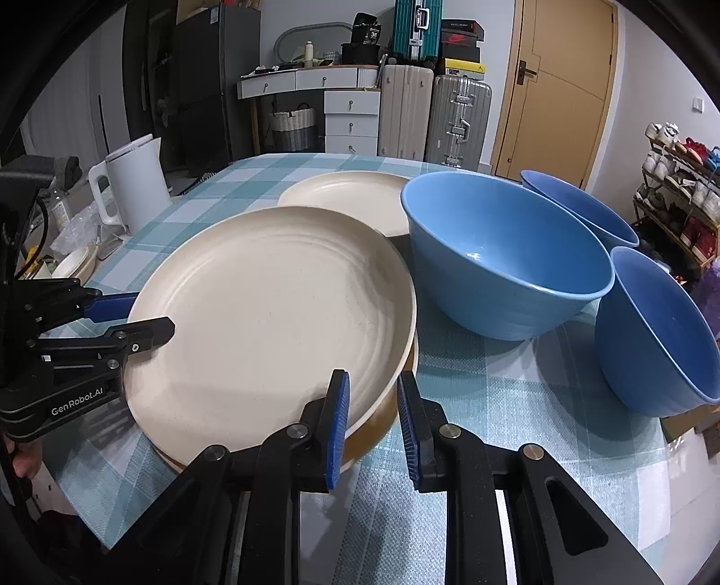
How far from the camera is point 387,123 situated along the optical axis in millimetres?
1614

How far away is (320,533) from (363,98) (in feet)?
6.935

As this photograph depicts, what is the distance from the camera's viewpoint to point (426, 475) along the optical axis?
0.060m

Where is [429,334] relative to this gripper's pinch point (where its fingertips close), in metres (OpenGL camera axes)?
(0.046, 0.017, -0.095)

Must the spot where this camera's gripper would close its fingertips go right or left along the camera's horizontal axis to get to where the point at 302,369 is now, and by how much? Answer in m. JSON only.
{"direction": "left", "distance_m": 0.038}

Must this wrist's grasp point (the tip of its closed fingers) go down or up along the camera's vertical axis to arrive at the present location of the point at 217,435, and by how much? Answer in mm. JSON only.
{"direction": "down", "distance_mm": 25}

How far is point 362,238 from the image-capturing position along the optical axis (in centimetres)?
18.9

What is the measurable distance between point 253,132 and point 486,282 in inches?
100.63

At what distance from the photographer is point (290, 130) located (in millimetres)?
1703

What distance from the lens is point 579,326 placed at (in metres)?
0.239

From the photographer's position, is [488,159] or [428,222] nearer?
[428,222]

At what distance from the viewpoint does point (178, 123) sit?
5.330 feet

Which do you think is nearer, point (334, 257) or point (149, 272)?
point (334, 257)

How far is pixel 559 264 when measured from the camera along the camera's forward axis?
0.222m

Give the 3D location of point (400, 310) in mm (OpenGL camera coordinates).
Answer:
(15, 0, -152)

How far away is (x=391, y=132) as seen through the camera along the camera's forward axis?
1.654m

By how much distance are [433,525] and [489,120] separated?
9.293 feet

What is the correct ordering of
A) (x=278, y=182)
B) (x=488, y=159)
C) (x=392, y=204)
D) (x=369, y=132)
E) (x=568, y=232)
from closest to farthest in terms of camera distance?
(x=568, y=232)
(x=392, y=204)
(x=278, y=182)
(x=369, y=132)
(x=488, y=159)

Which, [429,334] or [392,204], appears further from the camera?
[392,204]

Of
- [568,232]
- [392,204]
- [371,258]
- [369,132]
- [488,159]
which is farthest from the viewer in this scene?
[488,159]

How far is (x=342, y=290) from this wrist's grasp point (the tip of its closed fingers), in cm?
6.9

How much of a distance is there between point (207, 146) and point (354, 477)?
8.817 feet

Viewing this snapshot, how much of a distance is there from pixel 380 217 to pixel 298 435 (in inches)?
12.44

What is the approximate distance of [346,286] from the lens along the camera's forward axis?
0.573ft

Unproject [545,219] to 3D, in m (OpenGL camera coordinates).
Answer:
(0.177, 0.094, -0.232)

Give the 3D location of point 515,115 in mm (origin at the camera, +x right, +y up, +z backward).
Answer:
(1335, 1835, -1843)

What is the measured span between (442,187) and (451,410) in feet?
0.639
